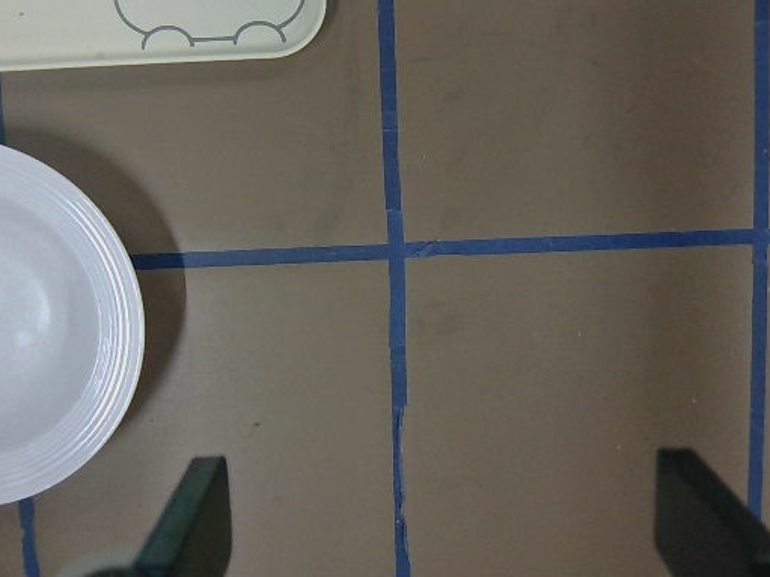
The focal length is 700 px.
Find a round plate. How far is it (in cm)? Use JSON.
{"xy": [23, 321], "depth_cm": 44.6}
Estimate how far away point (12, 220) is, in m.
0.427
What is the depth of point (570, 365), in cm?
46.8
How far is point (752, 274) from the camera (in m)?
0.465
